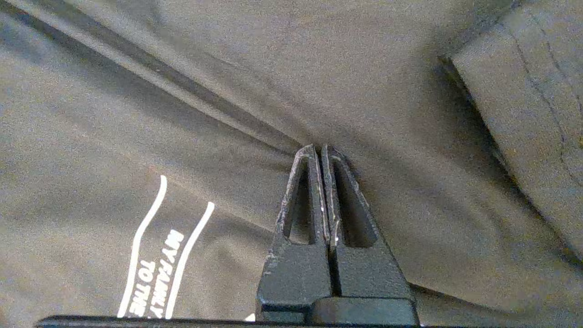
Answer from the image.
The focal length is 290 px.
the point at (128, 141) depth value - 0.130 metres
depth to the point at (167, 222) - 0.133 metres
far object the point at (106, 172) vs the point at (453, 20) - the point at (106, 172)
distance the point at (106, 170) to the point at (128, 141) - 0.023 metres
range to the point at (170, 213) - 0.133 metres
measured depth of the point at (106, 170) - 0.139 metres
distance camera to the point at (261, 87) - 0.118 metres
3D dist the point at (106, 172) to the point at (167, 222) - 0.040 metres
